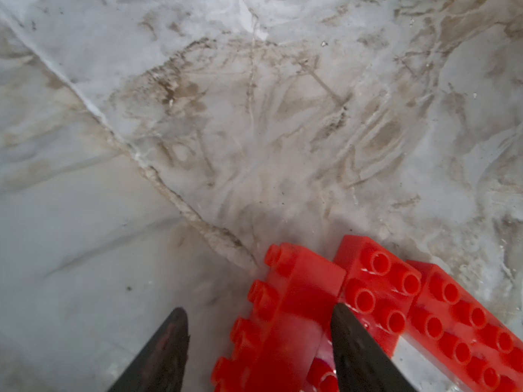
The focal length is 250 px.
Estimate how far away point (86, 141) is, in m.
0.115
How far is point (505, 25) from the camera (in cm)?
17.5
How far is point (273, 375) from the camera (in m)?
0.088
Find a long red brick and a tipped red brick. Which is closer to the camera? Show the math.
Long red brick: pixel (470, 327), depth ~ 11.4 cm
Tipped red brick: pixel (290, 303), depth ~ 9.2 cm
Depths: 9.2 < 11.4
Closer: tipped red brick
